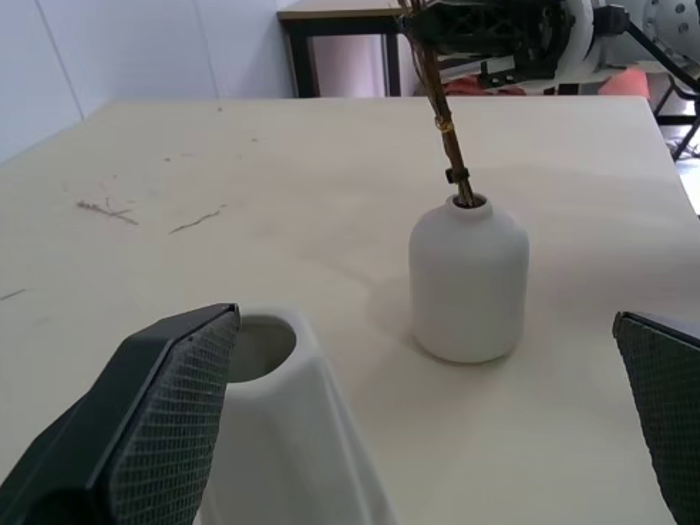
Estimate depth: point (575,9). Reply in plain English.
Seen from the camera, point (575,9) lies at a depth of 325 millimeters.
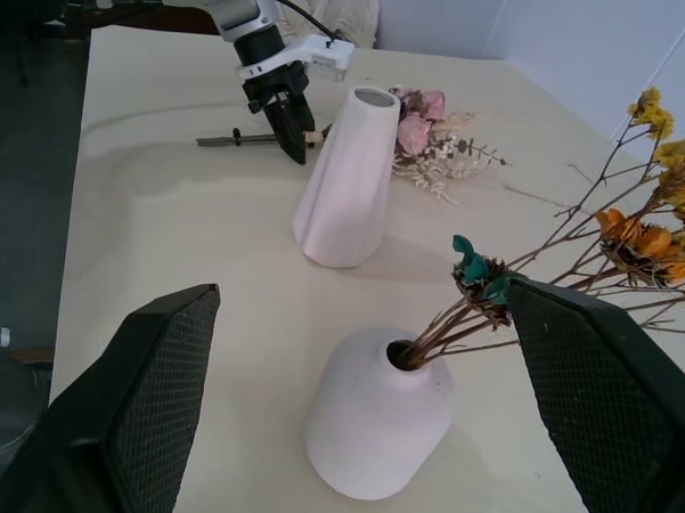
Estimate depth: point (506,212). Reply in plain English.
Seen from the camera, point (506,212) lies at a depth of 509 millimeters.
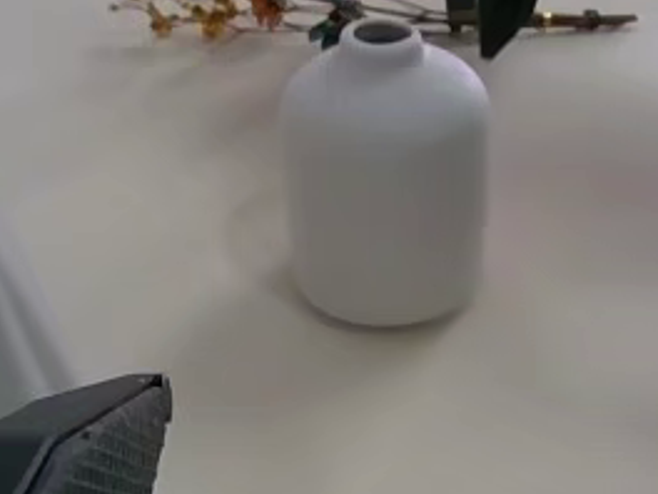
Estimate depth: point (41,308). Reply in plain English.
Seen from the camera, point (41,308) lies at a depth of 173 millimeters.
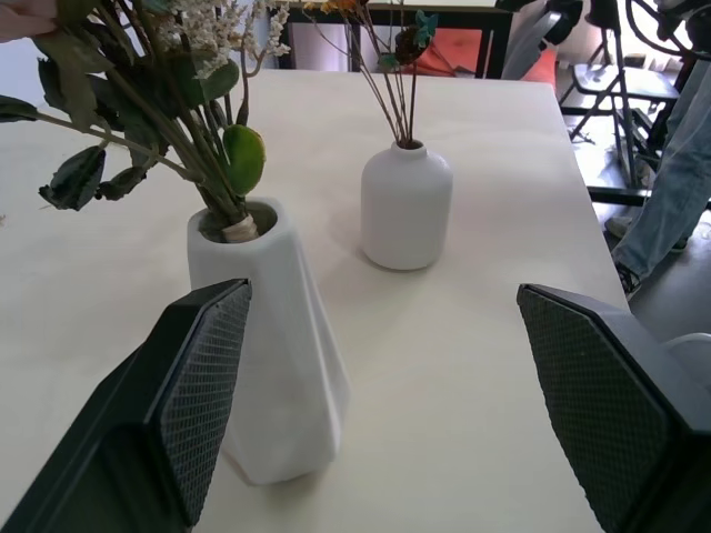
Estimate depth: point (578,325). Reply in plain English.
Seen from the camera, point (578,325) lies at a depth of 78 millimeters.
